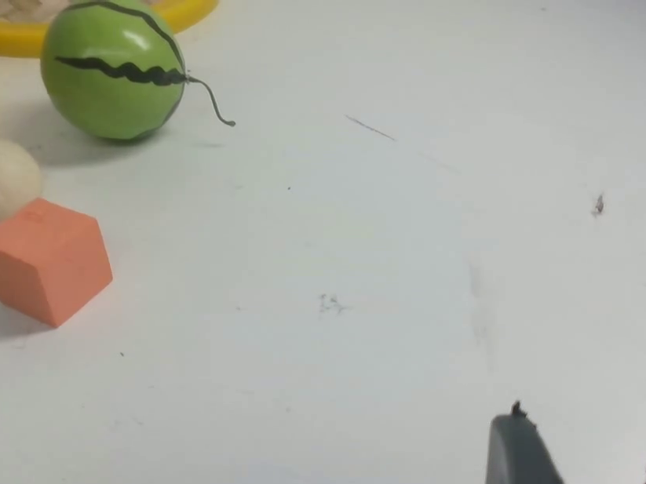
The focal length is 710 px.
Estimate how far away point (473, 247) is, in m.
0.329
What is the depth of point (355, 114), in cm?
42.3
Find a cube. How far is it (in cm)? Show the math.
Pixel: (41, 249)
Edge pixels: (17, 213), (79, 309)
Size in pixels = √((79 − 17)² + (309 − 213)²) = 114 px
True size ≈ 4.8 cm
Distance = focal length × true size ÷ size in pixels = 710 × 4.8 ÷ 114 = 29.9 cm
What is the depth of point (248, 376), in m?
0.277
